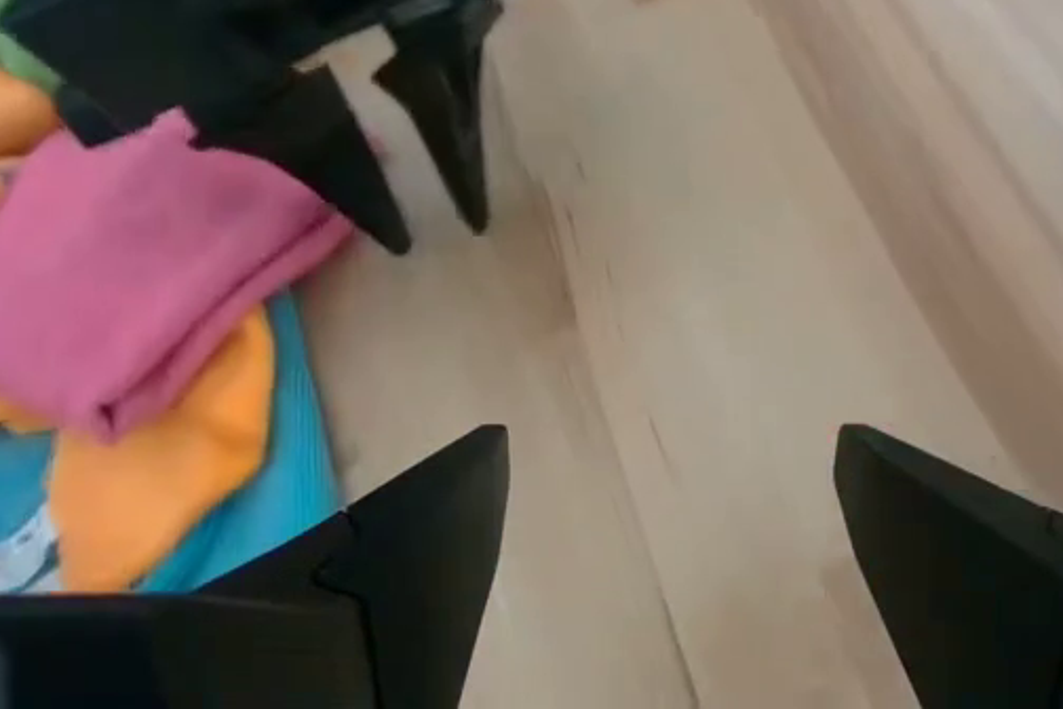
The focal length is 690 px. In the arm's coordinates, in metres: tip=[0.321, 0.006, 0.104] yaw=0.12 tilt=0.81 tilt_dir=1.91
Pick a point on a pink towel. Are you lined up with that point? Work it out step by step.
Pink towel: at (148, 233)
Going straight down, the gripper lands at: (745, 544)
Error right in the image ≈ -0.210 m
Error up in the image ≈ 0.112 m
Image right, in the arm's axes = (cos(yaw), sin(yaw)) = (cos(0.12), sin(0.12)) = (0.993, 0.120)
Image up, in the arm's axes = (-sin(yaw), cos(yaw)) = (-0.120, 0.993)
Move = error right × image right + error up × image up = -0.210 × (0.993, 0.120) + 0.112 × (-0.120, 0.993) = (-0.222, 0.086) m
New position = tip + move = (0.321, 0.006) + (-0.222, 0.086) = (0.099, 0.092) m
Length of the move = √((-0.222)² + 0.086²) = 0.238 m
Lined up (within 0.02 m)? 0.238 ≥ 0.02, so no
